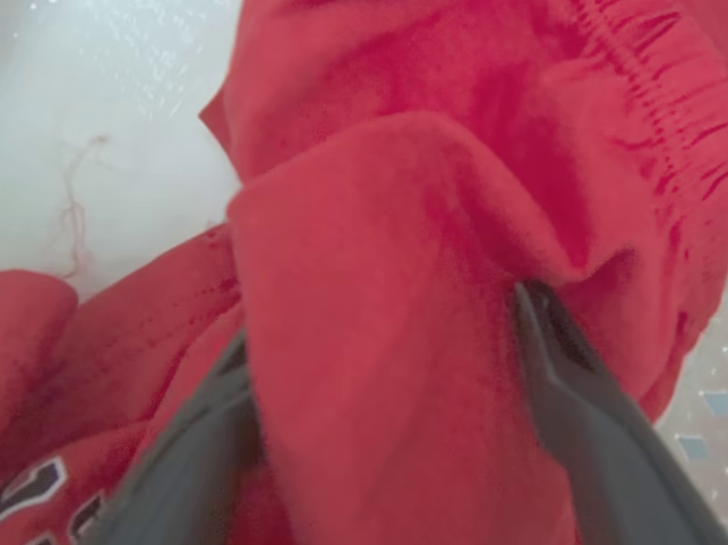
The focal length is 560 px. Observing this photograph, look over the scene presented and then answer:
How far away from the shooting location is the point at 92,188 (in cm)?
14.9

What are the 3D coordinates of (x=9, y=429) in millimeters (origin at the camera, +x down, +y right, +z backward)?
(32, -72, -113)

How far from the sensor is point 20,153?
143 millimetres

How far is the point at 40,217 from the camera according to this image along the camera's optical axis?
0.478 feet

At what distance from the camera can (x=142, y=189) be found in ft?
0.495

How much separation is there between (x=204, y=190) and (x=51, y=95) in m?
0.044

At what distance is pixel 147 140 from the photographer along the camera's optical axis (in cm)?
15.0

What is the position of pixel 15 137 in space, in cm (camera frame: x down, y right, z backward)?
(-3.4, -8.8, -14.2)

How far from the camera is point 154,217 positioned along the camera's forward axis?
15.1 centimetres

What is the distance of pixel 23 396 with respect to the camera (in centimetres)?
11.2

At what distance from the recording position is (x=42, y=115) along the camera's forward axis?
143 millimetres

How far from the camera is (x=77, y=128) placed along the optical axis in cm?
14.6

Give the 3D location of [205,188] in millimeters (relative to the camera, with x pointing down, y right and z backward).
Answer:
(-23, -43, -152)
